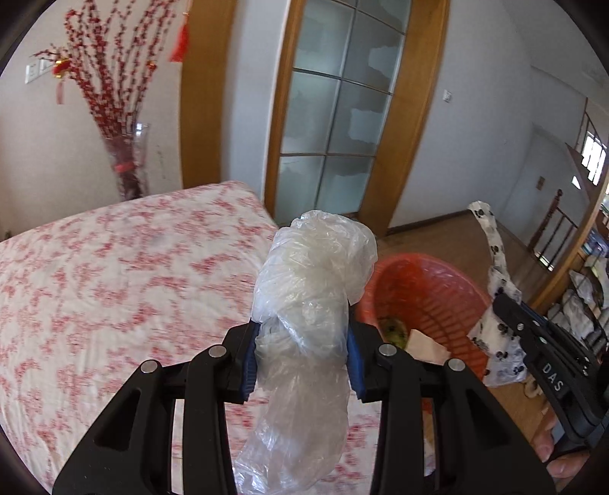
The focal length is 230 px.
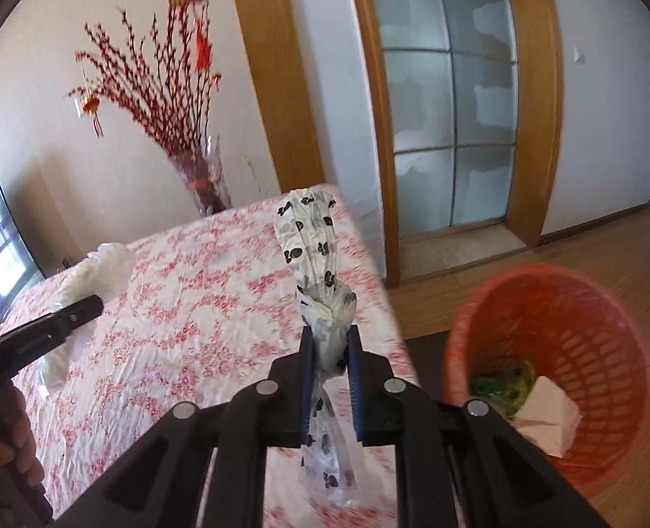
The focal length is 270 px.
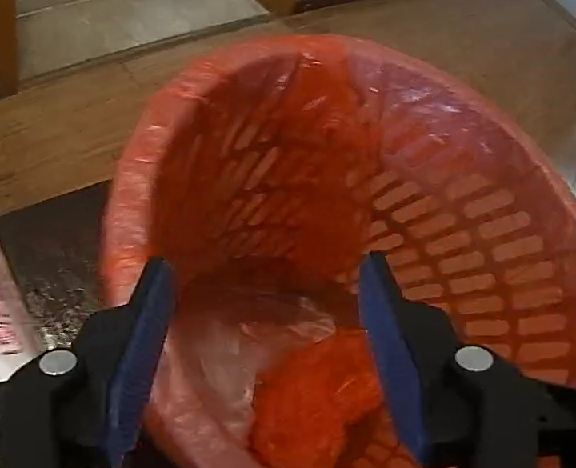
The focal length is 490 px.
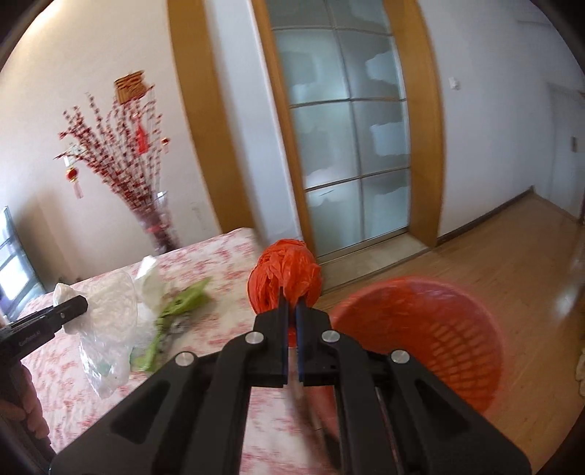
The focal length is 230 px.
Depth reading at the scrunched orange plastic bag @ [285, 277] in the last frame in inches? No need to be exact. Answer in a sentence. The camera is 5 inches from the scrunched orange plastic bag @ [285, 277] in the last frame.
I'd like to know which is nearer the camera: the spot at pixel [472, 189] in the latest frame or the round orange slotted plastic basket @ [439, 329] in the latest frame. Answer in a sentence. The round orange slotted plastic basket @ [439, 329] in the latest frame is closest.
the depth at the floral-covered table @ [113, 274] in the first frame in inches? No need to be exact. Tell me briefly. Looks like 10 inches.
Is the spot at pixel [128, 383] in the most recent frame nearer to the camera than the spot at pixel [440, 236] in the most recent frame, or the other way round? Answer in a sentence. The spot at pixel [128, 383] in the most recent frame is nearer the lens.
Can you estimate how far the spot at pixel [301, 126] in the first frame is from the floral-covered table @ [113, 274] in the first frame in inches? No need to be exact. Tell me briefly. Close to 50 inches.
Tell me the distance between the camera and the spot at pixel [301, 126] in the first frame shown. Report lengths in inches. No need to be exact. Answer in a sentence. The camera is 49 inches from the spot at pixel [301, 126] in the first frame shown.
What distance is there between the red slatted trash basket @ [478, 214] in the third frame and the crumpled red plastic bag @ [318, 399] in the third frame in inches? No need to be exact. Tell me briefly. About 8 inches apart.
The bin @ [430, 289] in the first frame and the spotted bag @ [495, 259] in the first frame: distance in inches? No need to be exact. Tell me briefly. roughly 13 inches
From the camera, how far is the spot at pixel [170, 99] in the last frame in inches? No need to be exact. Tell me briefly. 27 inches.
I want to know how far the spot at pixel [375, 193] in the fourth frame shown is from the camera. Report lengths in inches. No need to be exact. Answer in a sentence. It's 59 inches away.
